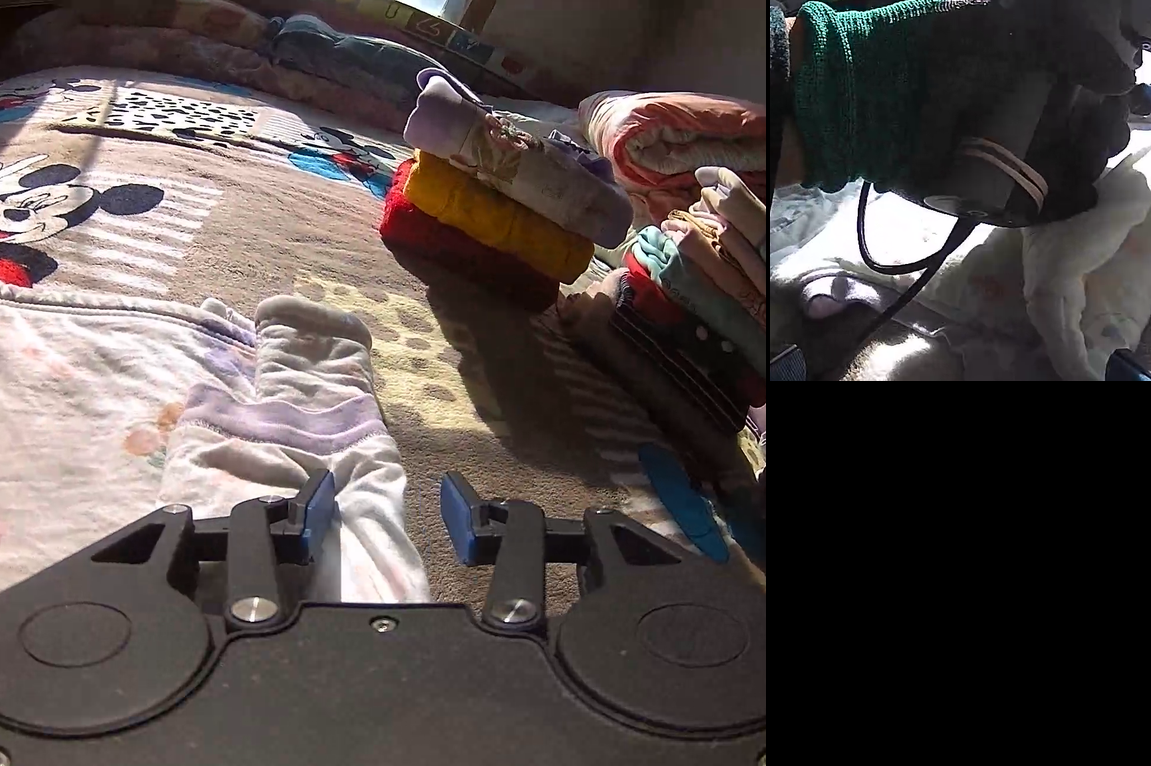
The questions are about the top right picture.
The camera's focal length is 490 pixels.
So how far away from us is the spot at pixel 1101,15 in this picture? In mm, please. 204 mm
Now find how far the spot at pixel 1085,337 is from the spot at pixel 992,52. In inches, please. 4.3 in
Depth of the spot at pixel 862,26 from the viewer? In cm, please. 17.0 cm
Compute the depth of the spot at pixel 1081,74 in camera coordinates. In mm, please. 197 mm
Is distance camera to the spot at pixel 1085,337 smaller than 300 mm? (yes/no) yes
